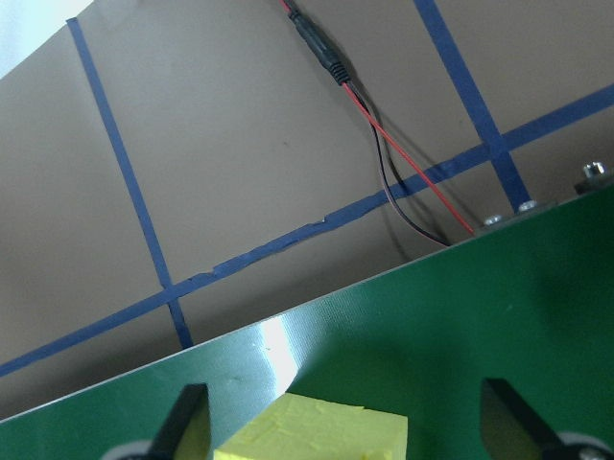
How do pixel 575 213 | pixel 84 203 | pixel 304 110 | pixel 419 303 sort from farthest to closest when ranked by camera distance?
pixel 84 203 → pixel 304 110 → pixel 419 303 → pixel 575 213

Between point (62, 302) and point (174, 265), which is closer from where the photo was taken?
point (174, 265)

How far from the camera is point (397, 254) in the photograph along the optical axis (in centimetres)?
26.6

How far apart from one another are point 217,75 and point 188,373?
19.9 cm

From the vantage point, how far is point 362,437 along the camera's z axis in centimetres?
17.7

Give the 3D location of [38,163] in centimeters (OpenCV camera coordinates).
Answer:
(-23.1, -5.6, 37.6)

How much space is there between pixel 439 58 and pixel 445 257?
13.1 cm

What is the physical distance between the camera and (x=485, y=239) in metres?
0.18

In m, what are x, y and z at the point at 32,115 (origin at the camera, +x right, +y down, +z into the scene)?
(-0.239, -0.098, 0.379)

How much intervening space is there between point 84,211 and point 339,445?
28.6cm

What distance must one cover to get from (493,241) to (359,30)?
0.537 feet

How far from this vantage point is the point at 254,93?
30.0cm

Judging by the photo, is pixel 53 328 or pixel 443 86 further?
pixel 53 328

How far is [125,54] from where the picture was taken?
1.119 ft

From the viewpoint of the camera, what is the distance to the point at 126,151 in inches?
13.44

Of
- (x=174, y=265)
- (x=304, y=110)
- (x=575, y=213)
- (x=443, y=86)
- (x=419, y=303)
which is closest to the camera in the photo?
(x=575, y=213)

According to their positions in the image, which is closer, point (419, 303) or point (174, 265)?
point (419, 303)

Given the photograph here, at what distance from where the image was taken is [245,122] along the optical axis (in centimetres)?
30.3

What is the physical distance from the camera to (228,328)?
30.9cm

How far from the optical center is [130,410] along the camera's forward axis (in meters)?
0.25

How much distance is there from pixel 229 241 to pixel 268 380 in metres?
0.12

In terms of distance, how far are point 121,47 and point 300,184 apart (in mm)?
187

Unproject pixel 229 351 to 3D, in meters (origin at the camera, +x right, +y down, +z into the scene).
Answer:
(-0.042, 0.063, 0.229)
